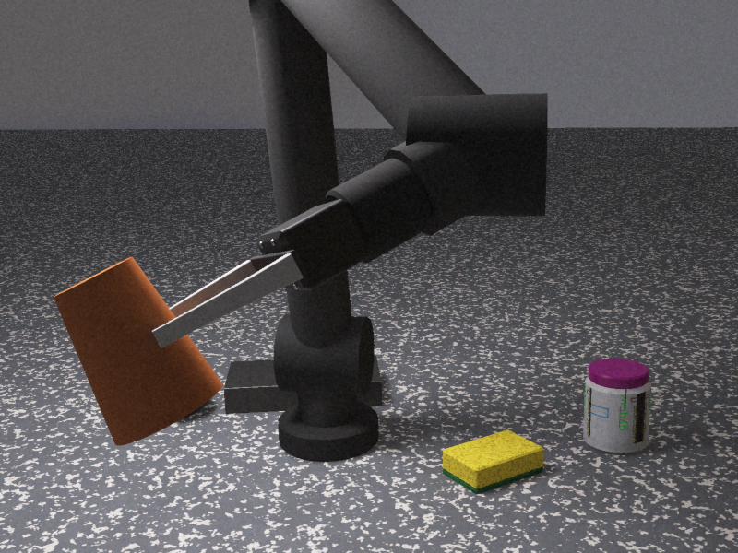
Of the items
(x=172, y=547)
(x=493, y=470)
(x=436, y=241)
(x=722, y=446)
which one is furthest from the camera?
(x=436, y=241)

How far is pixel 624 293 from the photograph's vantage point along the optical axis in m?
1.826

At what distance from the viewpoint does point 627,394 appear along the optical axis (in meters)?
1.089

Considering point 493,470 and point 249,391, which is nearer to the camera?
point 493,470

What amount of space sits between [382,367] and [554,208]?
1484 mm

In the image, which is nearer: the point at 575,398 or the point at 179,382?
the point at 179,382

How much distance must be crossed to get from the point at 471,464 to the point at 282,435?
250 millimetres

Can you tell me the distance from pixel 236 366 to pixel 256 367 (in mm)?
32

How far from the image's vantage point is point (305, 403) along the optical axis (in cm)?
113.6

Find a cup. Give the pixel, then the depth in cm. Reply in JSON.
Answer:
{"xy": [133, 354], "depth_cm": 60.5}

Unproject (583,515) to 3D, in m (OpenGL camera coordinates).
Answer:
(0.230, -0.256, -0.975)

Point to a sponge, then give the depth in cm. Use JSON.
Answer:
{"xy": [493, 461], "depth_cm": 103.7}

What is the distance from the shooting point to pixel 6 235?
2604 millimetres

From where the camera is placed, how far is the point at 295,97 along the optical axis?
958 mm

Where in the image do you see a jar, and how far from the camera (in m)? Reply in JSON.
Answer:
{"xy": [617, 406], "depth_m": 1.094}

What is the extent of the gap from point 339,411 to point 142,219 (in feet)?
5.954

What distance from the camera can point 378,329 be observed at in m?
1.638

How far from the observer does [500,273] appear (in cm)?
201.5

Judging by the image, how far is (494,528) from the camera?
3.129ft

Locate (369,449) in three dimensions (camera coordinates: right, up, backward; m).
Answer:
(0.001, -0.217, -1.140)
